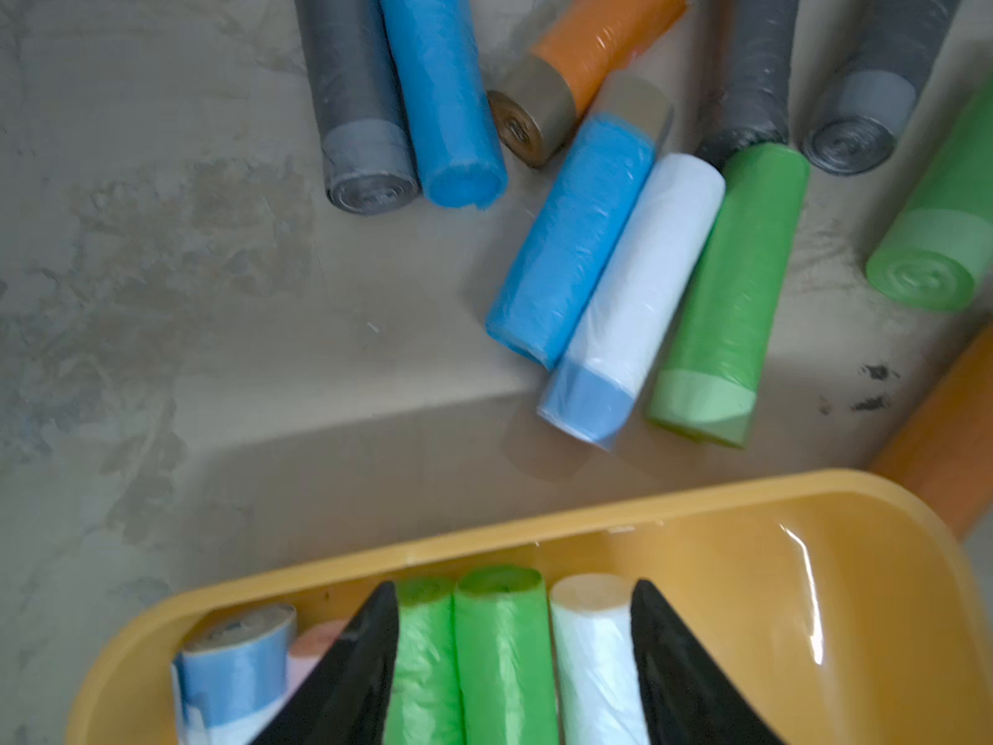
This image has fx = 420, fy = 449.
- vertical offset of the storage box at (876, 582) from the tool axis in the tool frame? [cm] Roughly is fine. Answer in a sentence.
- For the arm to point straight at the storage box at (876, 582), its up/down shift in the gripper's own frame is 9 centimetres down.
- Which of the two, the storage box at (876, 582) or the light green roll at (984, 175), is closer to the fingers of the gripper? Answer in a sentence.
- Of the two candidates, the storage box and the light green roll at (984, 175), the one nearest the TCP is the storage box.
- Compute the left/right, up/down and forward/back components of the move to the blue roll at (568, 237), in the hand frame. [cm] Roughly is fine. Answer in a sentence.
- From the current fingertip position, the blue roll at (568, 237) is reached by moving 3 centimetres to the right, 5 centimetres up and 15 centimetres forward.
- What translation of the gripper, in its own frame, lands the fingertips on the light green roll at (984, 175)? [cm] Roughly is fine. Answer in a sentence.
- In the end effector's frame, the offset from the fingertips to the light green roll at (984, 175) is 24 centimetres to the right, 7 centimetres up and 17 centimetres forward.
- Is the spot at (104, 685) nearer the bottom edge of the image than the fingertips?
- Yes.
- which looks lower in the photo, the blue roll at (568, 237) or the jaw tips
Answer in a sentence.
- In the photo, the jaw tips appear lower than the blue roll at (568, 237).
